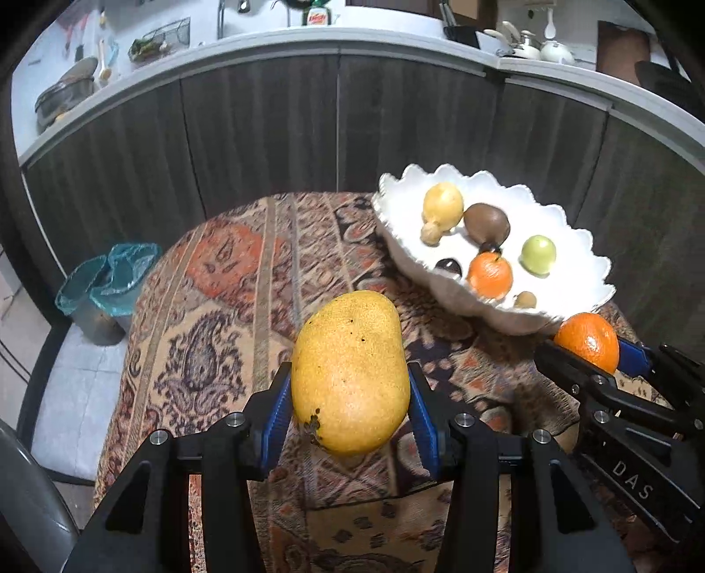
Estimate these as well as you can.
> is the mango seen at (350,375) further away than 150 mm from cam
Write 1 for yes and 0 for no.
0
> Pick the farther one: the surface at (384,243) or the surface at (320,525).
surface at (384,243)
> How far off is the surface at (244,94) from whoever took this picture? Measure in mm. No need to be exact. Number only.
479
